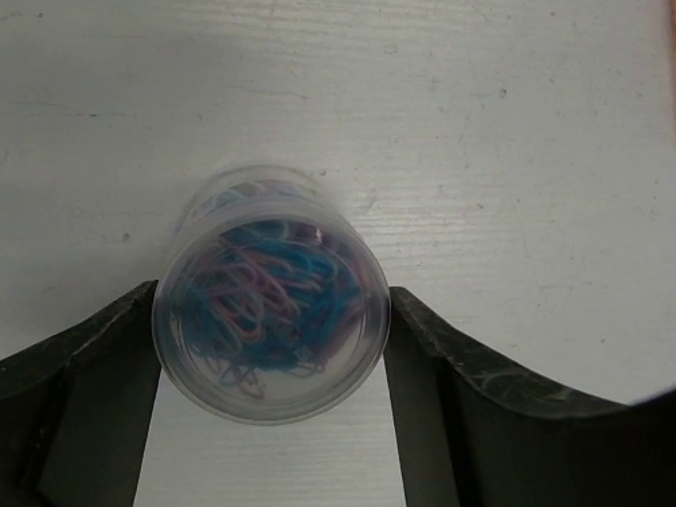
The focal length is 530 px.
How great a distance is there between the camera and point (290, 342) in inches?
5.25

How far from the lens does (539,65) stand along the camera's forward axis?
176mm

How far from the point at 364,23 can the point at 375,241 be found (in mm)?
71

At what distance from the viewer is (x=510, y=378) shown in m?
0.09

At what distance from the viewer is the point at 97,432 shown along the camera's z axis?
95 millimetres

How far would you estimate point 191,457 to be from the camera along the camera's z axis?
0.20 metres

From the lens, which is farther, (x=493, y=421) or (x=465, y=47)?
(x=465, y=47)

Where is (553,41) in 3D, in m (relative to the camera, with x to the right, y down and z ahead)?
(0.070, -0.069, 0.174)

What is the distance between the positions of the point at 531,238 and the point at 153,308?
0.14 metres

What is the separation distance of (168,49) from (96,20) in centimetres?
2.2

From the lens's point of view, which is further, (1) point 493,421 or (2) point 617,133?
(2) point 617,133

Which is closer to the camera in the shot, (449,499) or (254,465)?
(449,499)

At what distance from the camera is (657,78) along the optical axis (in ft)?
0.61

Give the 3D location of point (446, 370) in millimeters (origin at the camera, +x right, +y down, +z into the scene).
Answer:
(18, 19, 89)

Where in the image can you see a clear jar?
(273,315)

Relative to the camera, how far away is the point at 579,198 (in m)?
0.20

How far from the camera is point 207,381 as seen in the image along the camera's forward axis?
13.2 centimetres

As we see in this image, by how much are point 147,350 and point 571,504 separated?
0.10 metres
